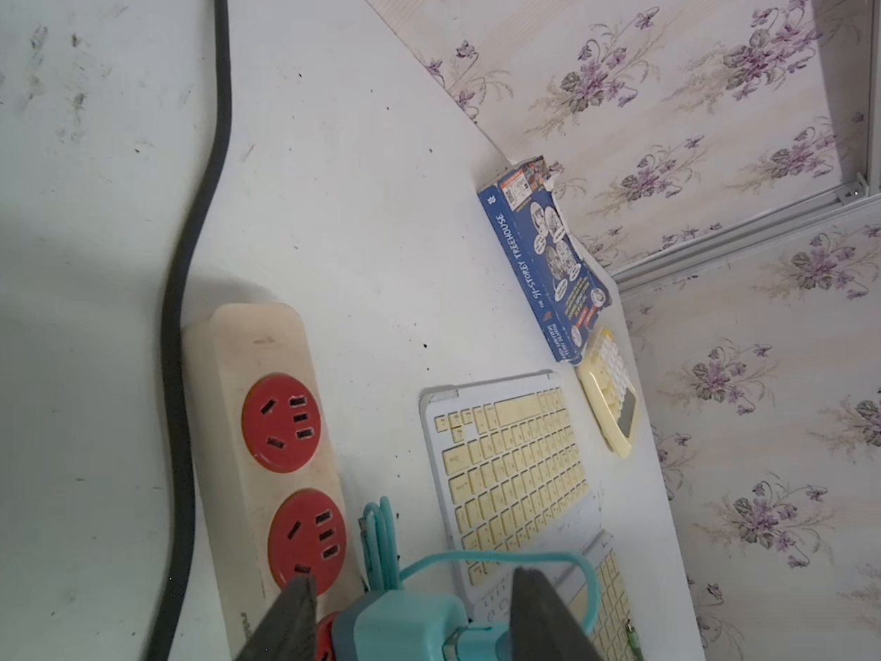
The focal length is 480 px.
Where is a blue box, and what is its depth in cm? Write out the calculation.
Pixel: (567, 294)
Edges: (507, 173), (587, 337)
Apparent size = √((587 − 507)² + (337 − 173)²) = 182 px
Real size ≈ 19.5 cm
Depth = focal length × real size / apparent size = 480 × 19.5 / 182 = 51.4 cm
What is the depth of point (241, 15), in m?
0.291
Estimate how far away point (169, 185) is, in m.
0.218
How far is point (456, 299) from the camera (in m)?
0.393
